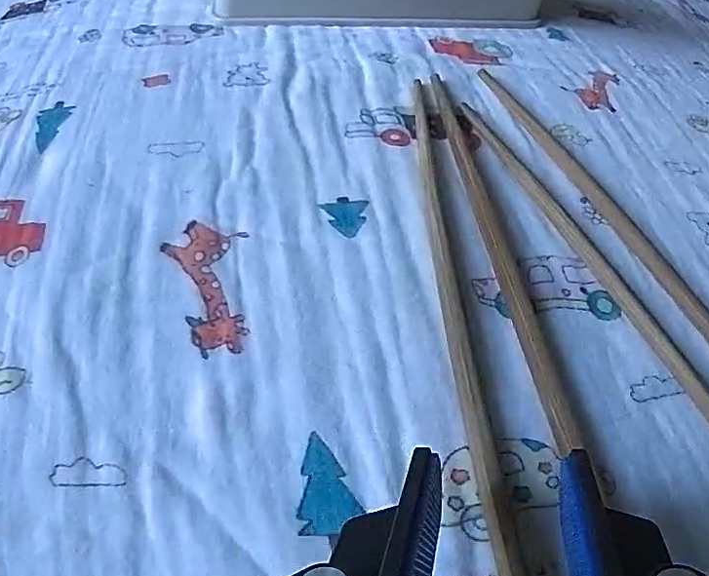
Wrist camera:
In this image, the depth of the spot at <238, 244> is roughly 19 centimeters.
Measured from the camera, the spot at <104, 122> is 23 centimeters away.
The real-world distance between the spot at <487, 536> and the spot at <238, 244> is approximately 12 centimeters.
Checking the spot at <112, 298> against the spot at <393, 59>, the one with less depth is the spot at <112, 298>.
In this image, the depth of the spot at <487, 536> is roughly 14 centimeters.
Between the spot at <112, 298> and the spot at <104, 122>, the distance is 10 centimeters.
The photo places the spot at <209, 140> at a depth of 22 centimeters.
